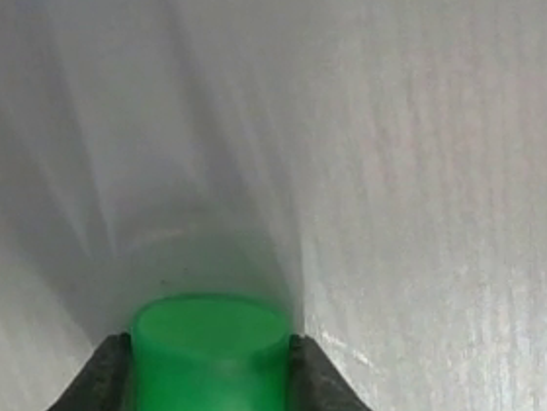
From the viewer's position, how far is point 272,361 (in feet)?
0.454

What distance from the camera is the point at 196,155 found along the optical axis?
13.0 centimetres

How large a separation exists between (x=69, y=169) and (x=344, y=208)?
0.146 ft

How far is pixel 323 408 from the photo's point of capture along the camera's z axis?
106 millimetres

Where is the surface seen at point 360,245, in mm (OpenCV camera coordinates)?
(14, 7, 143)

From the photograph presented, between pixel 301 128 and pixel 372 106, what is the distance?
1.1cm

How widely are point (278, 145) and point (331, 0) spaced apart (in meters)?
0.023

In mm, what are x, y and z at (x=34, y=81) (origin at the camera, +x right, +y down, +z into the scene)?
(-35, -18, 120)

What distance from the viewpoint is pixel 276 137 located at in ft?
0.425

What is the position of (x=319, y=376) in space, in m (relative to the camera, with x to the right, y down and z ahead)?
(0.006, 0.025, 0.120)

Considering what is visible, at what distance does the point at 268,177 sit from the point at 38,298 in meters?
0.045

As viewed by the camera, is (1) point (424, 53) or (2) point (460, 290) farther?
(2) point (460, 290)

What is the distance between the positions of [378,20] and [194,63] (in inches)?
1.05

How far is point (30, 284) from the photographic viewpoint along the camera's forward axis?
0.139 meters

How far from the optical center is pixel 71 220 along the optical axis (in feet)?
0.437

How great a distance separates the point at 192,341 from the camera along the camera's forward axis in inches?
5.33

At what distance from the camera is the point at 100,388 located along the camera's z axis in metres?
0.113

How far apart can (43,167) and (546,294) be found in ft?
0.298

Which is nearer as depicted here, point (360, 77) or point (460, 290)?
point (360, 77)

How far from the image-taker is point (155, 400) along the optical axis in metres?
0.138
